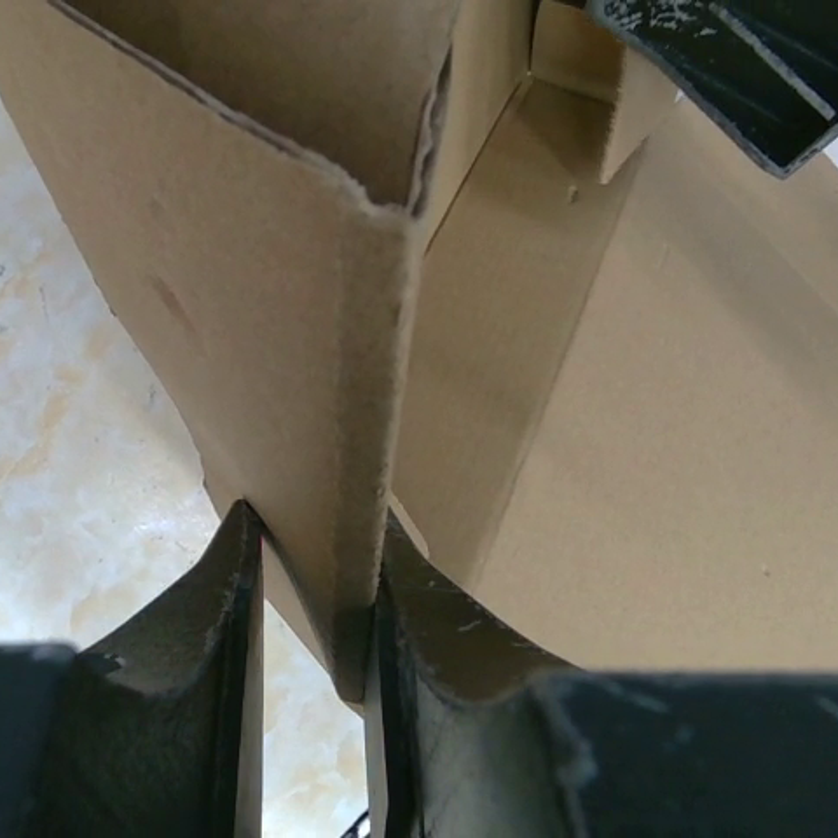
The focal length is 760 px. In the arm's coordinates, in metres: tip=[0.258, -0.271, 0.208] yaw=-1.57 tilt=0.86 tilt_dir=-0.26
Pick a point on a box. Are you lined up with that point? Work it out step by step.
Box: pixel (514, 323)
Where the gripper would land if lowered straight down: (195, 443)
Offset right in the picture ≈ 0.095 m
Offset up in the picture ≈ 0.047 m
Picture right, in the arm's axes = (cos(yaw), sin(yaw)) = (cos(-1.57), sin(-1.57)) = (0.001, -1.000)
Picture up, in the arm's axes = (-sin(yaw), cos(yaw)) = (1.000, 0.001)
Move = offset right × picture right + offset up × picture up = 0.095 × (0.001, -1.000) + 0.047 × (1.000, 0.001) = (0.047, -0.095) m
Goal = tip + move = (0.258, -0.271) + (0.047, -0.095) = (0.305, -0.366) m
Length of the move = √(0.047² + (-0.095)²) = 0.106 m
Lined up (within 0.02 m)? 0.106 ≥ 0.02, so no
